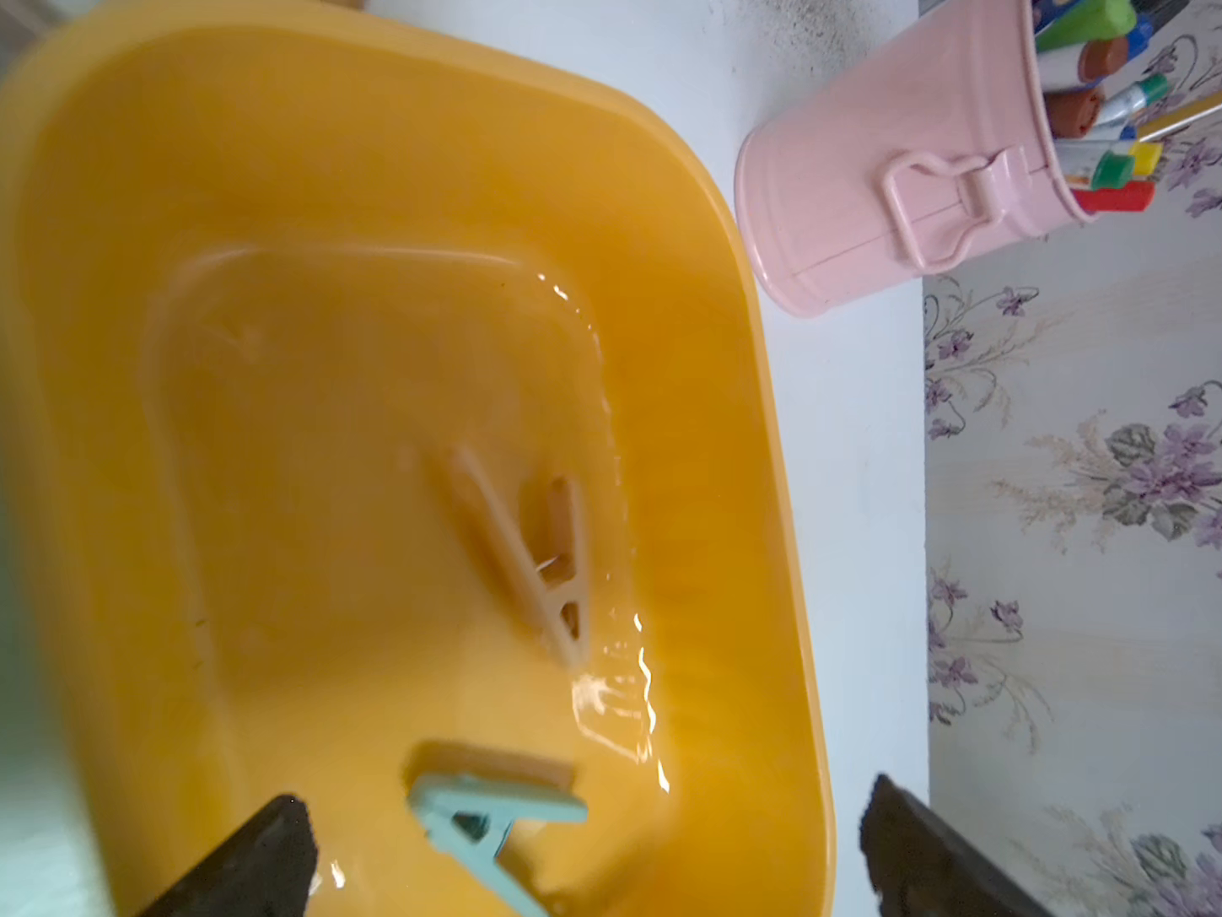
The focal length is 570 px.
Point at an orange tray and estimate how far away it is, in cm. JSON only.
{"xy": [53, 439], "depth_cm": 8.0}
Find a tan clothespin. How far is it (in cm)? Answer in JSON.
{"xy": [564, 590], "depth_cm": 19.1}
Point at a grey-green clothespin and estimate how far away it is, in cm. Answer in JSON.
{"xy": [491, 833], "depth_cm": 16.7}
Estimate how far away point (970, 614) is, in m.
0.42
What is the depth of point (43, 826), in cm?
11.9
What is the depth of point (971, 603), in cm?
42.3
